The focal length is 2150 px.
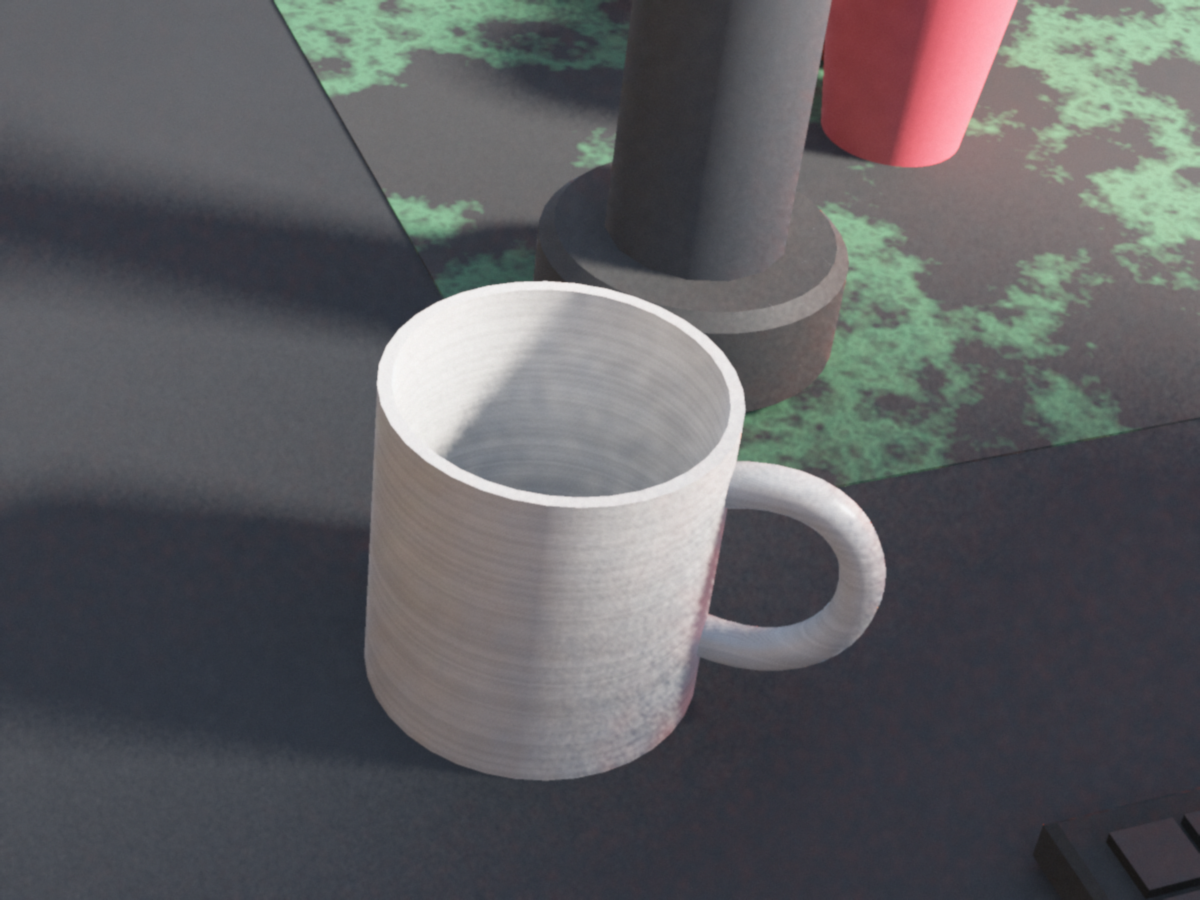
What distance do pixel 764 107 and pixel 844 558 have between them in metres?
0.136

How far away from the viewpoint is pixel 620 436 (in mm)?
504

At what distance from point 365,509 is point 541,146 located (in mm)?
186

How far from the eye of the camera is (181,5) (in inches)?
28.78

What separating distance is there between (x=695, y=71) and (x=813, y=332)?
0.083 m

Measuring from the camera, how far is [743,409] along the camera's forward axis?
1.493ft

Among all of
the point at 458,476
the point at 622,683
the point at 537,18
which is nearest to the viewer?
the point at 458,476

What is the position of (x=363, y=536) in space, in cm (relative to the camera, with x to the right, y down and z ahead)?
(-5.8, 2.1, 53.1)

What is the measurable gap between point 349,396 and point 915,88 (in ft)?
0.712

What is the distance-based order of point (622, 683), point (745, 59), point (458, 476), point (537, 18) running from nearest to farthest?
point (458, 476), point (622, 683), point (745, 59), point (537, 18)

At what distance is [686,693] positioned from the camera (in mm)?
488

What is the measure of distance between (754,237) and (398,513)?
0.160 meters

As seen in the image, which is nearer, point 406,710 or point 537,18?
point 406,710

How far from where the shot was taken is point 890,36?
2.171 ft

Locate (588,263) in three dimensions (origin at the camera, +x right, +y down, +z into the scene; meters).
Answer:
(-0.003, -0.050, 0.570)

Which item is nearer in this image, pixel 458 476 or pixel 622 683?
pixel 458 476

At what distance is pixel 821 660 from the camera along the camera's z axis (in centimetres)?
47.8

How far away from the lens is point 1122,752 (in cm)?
50.0

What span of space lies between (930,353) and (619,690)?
195mm

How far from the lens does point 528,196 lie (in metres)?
0.658

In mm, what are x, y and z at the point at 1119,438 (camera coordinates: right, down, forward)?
(144, -3, 594)

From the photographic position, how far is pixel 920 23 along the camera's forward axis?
2.151ft

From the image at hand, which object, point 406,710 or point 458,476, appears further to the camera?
point 406,710
